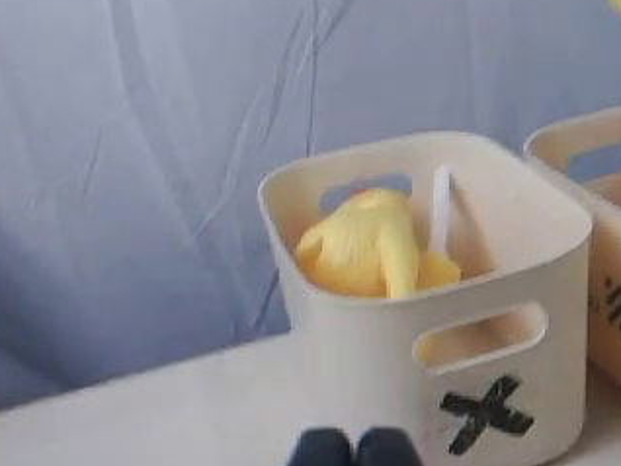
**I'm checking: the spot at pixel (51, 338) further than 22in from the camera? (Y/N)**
Y

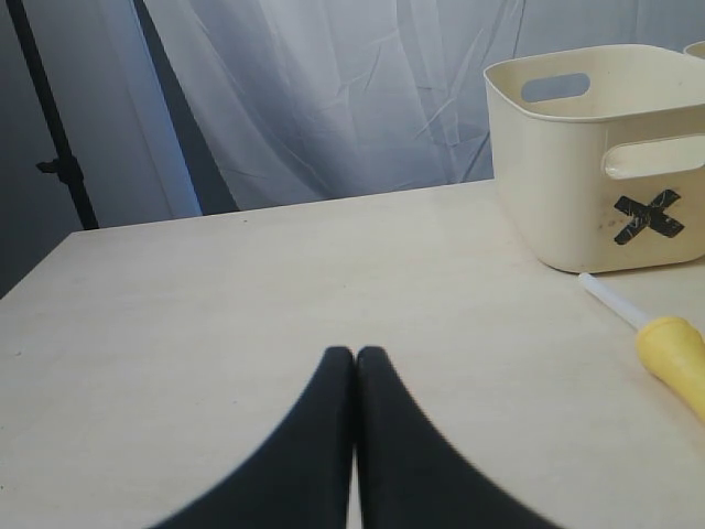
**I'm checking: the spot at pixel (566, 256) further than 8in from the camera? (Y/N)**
Y

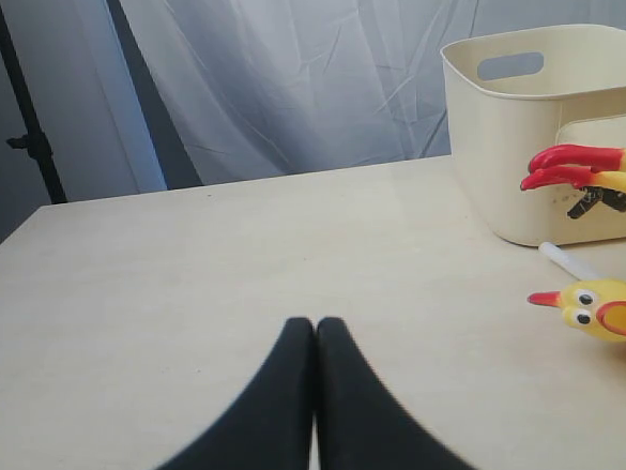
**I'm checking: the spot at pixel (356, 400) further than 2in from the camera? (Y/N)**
Y

